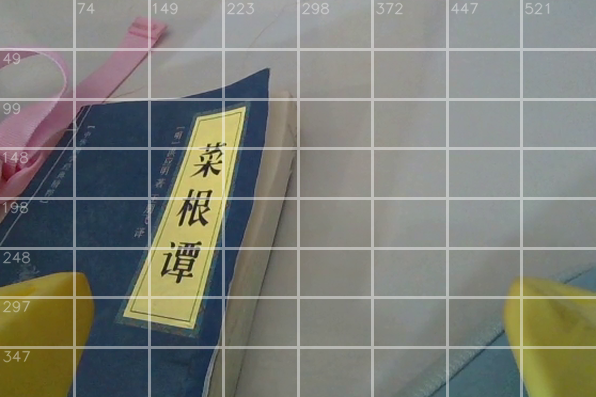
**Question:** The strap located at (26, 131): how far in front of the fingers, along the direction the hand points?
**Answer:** 128 millimeters along the approach axis.

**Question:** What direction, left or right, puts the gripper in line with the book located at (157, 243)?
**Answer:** I'd say left.

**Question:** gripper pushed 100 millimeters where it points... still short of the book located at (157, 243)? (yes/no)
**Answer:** No.

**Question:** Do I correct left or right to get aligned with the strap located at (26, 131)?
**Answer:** Left, judging by the image.

